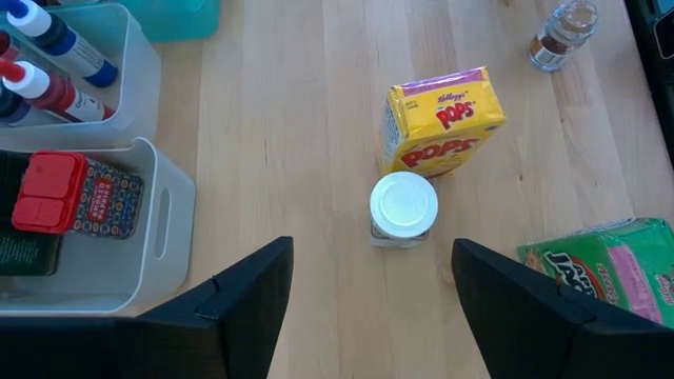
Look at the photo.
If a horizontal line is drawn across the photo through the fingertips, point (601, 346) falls below it.
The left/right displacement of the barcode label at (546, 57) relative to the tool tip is 20 cm to the right.
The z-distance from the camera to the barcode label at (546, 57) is 34 cm.
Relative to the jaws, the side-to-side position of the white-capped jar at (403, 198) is 3 cm to the right.
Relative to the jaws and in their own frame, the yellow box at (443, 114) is 6 cm to the right, 3 cm up and 13 cm forward.
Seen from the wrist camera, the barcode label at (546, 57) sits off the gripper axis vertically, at 7 cm up.
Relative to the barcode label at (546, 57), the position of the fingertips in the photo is lower.
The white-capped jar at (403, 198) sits 22 cm from the camera.
